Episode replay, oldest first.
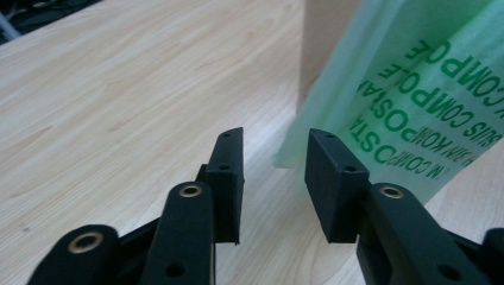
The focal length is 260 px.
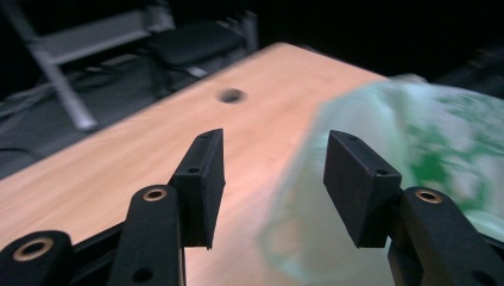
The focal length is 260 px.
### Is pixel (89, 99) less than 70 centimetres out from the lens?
no

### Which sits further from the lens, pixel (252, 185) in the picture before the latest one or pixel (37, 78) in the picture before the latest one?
pixel (37, 78) in the picture before the latest one

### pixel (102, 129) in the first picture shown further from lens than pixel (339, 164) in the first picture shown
yes

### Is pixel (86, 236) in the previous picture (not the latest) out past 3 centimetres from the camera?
yes

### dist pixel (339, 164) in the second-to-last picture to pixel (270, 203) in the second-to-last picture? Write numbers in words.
thirteen centimetres

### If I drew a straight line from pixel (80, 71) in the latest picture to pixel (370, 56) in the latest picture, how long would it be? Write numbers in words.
one hundred ninety-three centimetres

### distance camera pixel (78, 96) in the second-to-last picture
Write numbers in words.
twenty-eight centimetres

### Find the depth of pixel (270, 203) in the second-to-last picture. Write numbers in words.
twenty centimetres

